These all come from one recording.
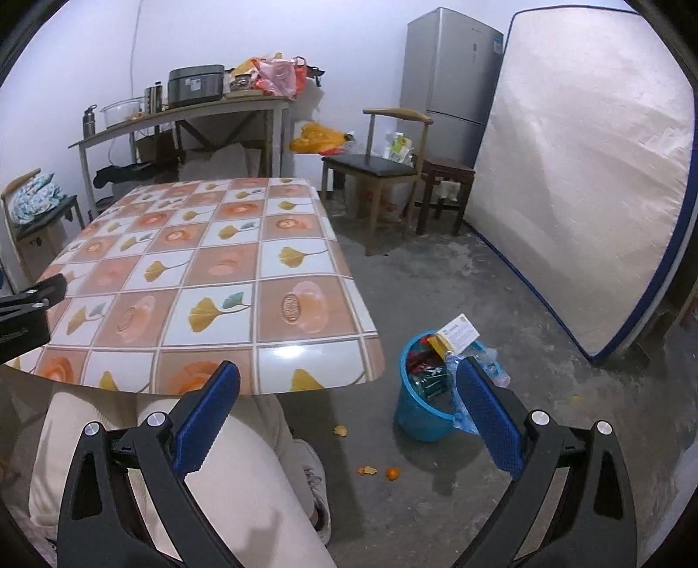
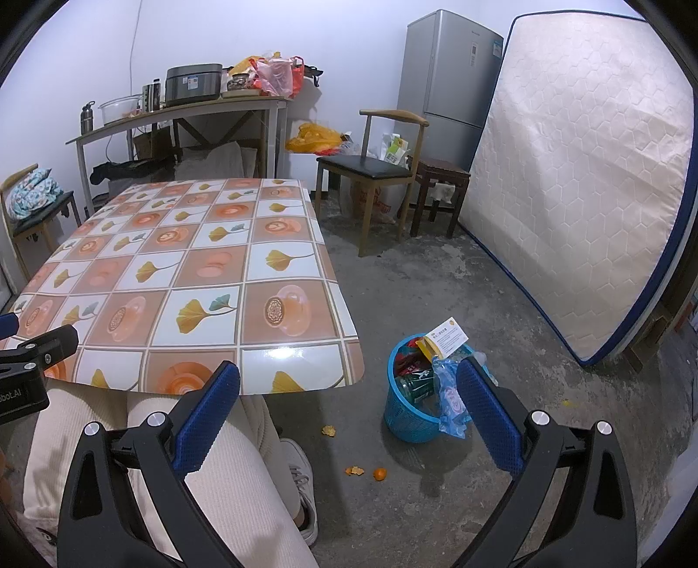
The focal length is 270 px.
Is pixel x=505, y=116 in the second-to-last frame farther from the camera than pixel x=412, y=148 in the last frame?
No.
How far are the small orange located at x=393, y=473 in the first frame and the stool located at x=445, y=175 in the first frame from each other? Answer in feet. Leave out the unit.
4.6
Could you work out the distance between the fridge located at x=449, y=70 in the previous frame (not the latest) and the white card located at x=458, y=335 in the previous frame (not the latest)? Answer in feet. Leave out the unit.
6.1
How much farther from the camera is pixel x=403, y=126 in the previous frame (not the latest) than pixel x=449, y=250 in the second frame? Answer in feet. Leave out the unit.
1.4
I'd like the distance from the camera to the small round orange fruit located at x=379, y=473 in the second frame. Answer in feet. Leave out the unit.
1.8
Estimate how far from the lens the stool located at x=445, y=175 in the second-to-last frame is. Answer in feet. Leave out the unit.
4.4
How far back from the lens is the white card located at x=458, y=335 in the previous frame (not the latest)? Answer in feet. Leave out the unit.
1.9
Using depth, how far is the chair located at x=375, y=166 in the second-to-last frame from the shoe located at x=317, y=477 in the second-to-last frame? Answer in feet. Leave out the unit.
4.0
